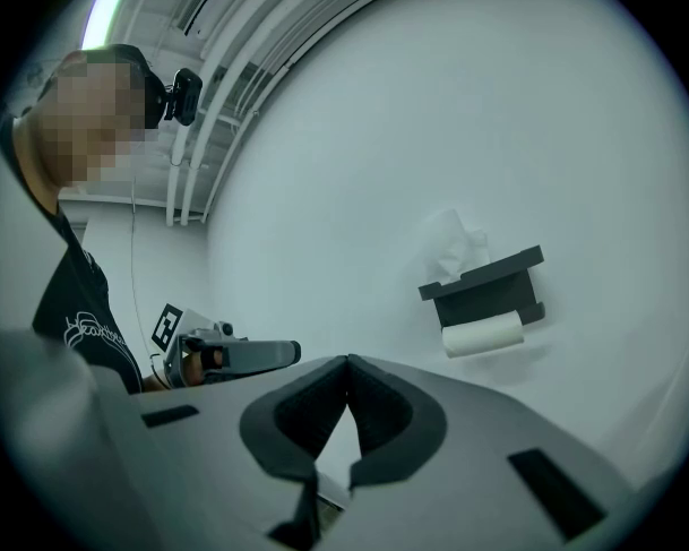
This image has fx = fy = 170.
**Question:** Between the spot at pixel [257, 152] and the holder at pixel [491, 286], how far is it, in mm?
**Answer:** about 1248 millimetres

